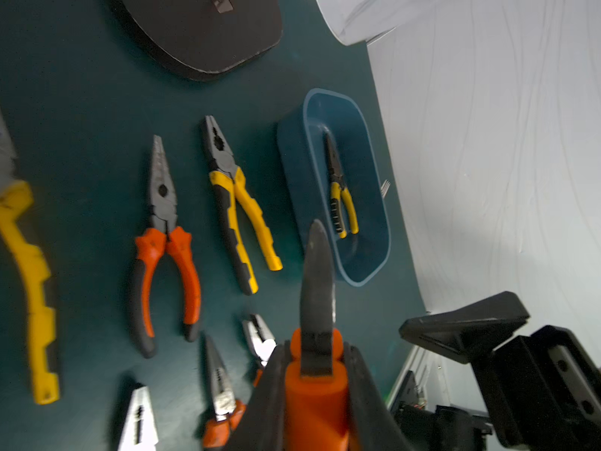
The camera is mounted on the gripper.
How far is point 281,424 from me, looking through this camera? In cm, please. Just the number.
7

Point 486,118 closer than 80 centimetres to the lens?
yes

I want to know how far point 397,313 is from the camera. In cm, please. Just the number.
55

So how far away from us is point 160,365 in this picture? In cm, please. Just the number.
22

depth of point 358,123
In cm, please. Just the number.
39

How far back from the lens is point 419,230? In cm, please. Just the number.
67

